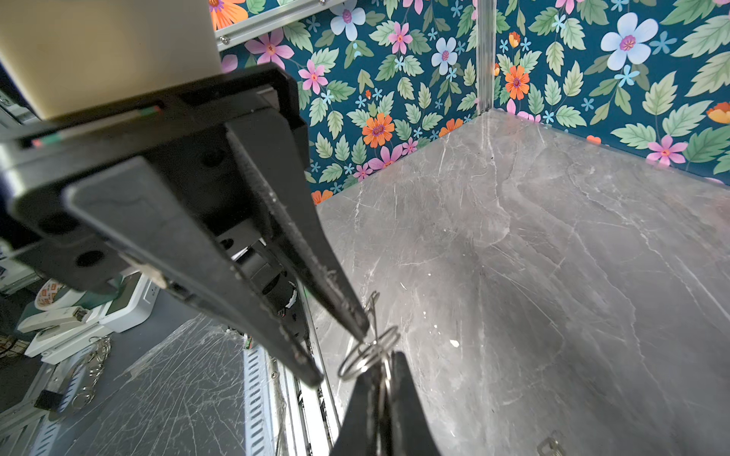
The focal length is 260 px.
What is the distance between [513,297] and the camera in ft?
1.30

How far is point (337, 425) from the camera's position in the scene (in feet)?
1.13

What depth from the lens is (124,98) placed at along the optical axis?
0.09m

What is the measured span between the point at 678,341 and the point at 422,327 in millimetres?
310

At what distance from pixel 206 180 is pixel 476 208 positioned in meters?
0.52

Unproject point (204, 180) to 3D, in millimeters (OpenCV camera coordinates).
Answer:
(-64, -13, 92)

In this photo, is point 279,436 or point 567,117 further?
point 567,117

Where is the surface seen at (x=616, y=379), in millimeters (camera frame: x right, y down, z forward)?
(274, 178, 301)

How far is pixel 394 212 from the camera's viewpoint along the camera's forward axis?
60.4 centimetres

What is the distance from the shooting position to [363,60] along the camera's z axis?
65.8 centimetres

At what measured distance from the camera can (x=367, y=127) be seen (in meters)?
0.75

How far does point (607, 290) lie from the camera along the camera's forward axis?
36.8 cm

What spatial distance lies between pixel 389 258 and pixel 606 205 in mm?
405

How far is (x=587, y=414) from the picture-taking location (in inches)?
11.32

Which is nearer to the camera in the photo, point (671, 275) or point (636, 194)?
point (671, 275)

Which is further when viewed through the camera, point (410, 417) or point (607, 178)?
point (607, 178)

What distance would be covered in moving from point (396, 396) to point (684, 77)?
686 mm
